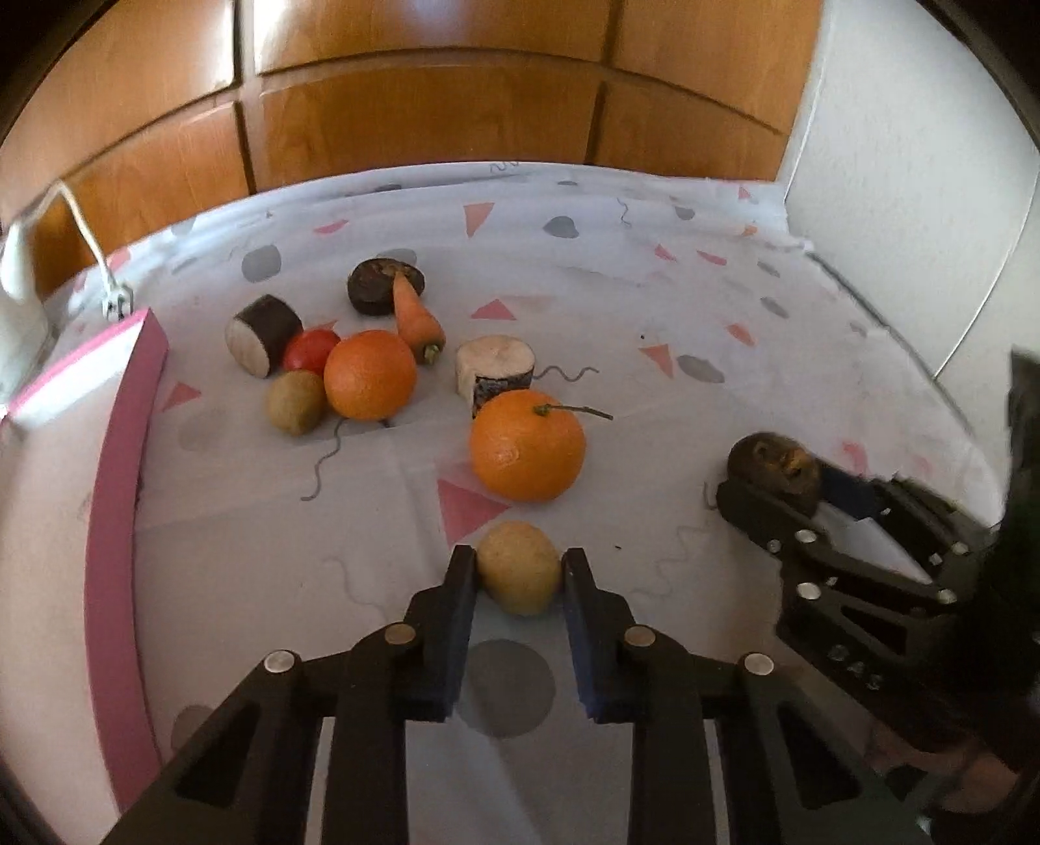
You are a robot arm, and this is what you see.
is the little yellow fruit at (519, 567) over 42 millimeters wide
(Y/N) N
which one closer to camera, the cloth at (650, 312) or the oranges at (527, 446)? the oranges
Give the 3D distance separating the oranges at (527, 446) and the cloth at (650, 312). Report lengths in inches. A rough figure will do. around 6 inches
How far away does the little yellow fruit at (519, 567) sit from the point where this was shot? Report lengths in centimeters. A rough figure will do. around 11 centimeters
